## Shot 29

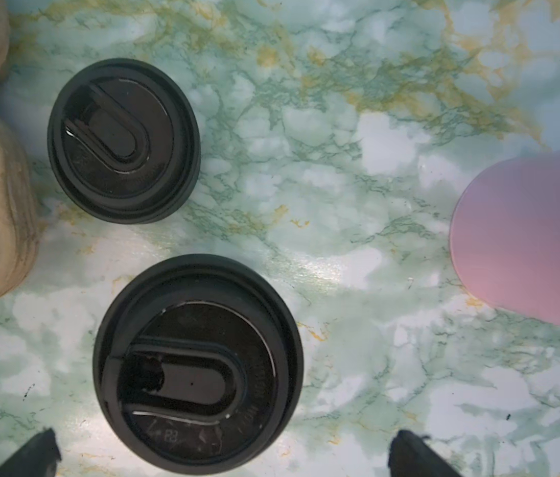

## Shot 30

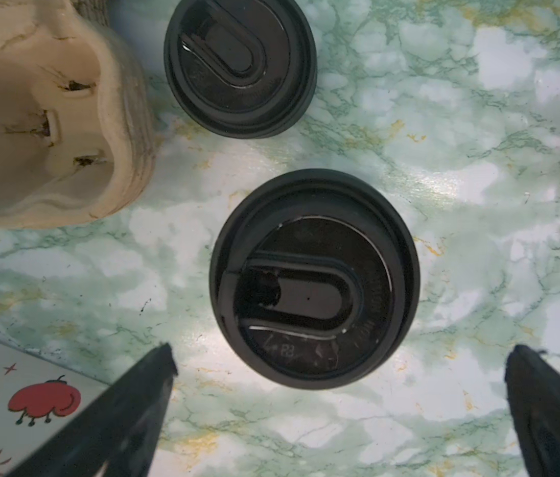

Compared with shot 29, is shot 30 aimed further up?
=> no
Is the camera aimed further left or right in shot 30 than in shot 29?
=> left
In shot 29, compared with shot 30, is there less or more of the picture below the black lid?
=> less
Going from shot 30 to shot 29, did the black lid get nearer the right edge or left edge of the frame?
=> left edge
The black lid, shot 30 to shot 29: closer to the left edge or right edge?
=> left edge
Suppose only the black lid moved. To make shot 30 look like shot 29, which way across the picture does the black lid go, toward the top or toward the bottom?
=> toward the bottom
